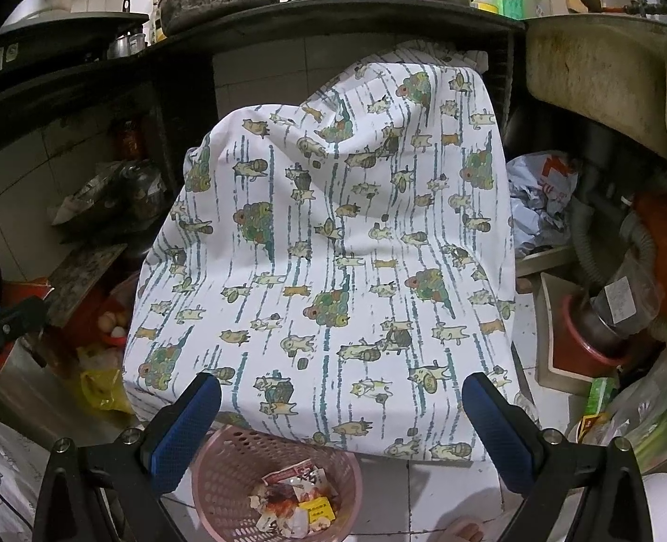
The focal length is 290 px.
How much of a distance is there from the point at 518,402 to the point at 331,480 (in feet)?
1.28

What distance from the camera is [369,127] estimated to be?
1.306 ft

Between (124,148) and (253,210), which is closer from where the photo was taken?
(253,210)

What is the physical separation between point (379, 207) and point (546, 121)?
1.837 feet

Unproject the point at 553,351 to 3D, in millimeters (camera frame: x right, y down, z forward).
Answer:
(416, 144, 414)

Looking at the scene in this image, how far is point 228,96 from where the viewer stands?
741 mm

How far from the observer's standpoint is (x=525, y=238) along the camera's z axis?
554 mm

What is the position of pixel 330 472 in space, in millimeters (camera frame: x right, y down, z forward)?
(-10, 390, 462)

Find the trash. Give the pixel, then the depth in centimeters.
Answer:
(296,505), 41.4 centimeters

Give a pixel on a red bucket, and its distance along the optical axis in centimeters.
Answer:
(587, 345), 33.4 centimeters

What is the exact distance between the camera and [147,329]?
15.09 inches

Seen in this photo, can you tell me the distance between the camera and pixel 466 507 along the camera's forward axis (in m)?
0.39

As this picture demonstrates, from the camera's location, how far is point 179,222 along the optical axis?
41.5 cm

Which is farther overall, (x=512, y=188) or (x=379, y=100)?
(x=512, y=188)

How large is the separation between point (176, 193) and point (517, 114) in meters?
0.89

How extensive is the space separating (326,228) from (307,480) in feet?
1.55

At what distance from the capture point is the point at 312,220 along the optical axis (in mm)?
455

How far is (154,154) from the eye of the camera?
595mm

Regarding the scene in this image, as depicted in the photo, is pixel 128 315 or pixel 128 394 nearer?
pixel 128 394
